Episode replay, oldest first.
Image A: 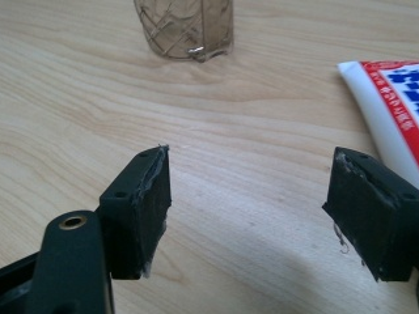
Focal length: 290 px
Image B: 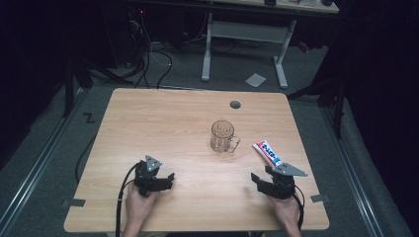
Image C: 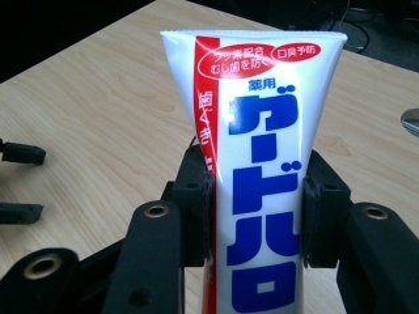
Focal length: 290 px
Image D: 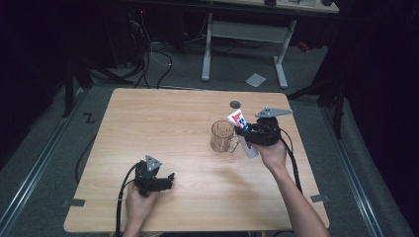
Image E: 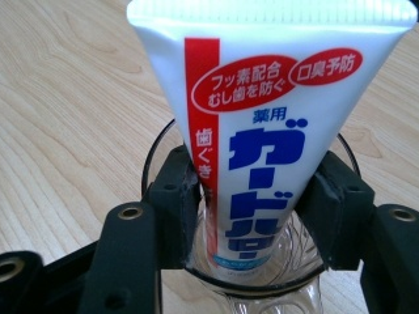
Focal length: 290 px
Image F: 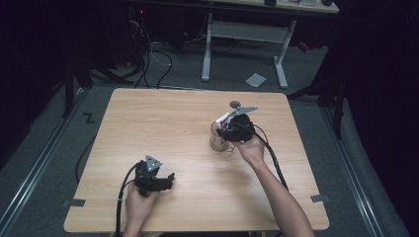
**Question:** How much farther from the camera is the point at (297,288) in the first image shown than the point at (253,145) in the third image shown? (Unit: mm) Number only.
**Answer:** 36

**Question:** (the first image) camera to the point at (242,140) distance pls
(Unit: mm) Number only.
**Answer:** 170

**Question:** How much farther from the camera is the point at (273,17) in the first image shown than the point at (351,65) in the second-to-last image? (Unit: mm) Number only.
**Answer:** 200

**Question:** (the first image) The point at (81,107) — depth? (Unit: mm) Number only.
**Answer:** 206

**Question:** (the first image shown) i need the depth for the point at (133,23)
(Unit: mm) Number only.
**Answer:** 273

